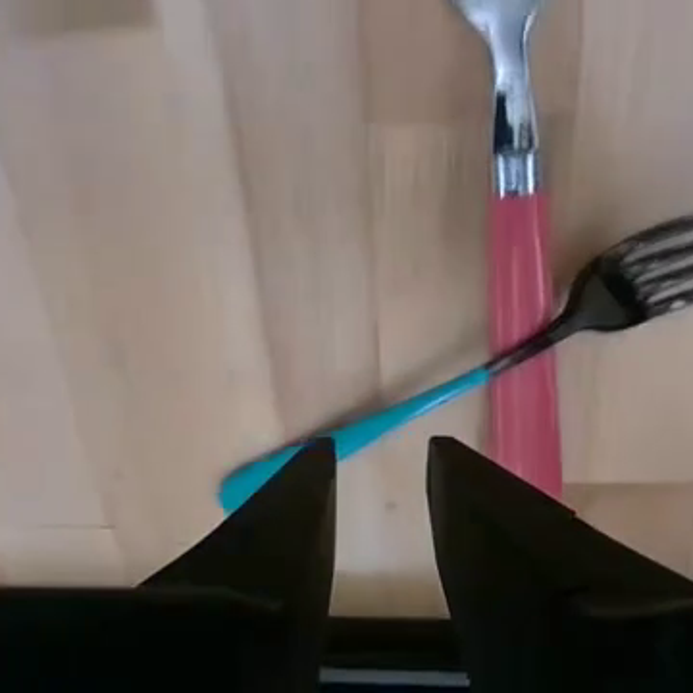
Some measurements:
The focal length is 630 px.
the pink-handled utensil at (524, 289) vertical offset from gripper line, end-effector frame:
up: 0.018 m
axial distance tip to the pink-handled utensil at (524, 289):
0.050 m
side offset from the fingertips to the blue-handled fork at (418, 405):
right: 0.016 m
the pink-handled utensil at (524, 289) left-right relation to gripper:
right
